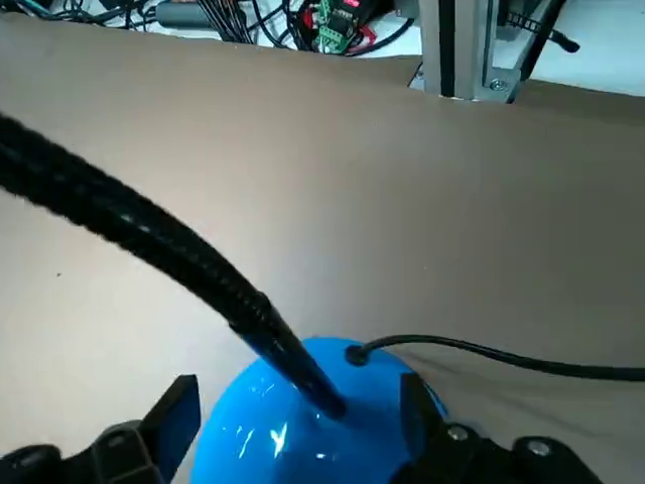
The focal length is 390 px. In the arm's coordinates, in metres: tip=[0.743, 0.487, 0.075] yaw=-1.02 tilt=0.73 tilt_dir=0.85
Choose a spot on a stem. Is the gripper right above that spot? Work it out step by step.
Stem: pixel (192, 258)
Where the gripper would land: (302, 380)
Offset right in the picture ≈ 0.011 m (as if seen from straight overhead; perspective puts the point's pixel left of the landing spot)
Offset up in the picture ≈ -0.002 m
Picture right, in the arm's axes = (cos(yaw), sin(yaw)) = (cos(-1.02), sin(-1.02)) = (0.523, -0.852)
Picture up, in the arm's axes = (-sin(yaw), cos(yaw)) = (0.852, 0.523)
Move = offset right × picture right + offset up × picture up = 0.011 × (0.523, -0.852) + (-0.002) × (0.852, 0.523) = (0.004, -0.010) m
Target = tip + move = (0.743, 0.487) + (0.004, -0.010) = (0.747, 0.477) m
Distance to move = √(0.004² + (-0.010)²) = 0.011 m
Lined up (within 0.02 m)? 0.011 < 0.02, so yes
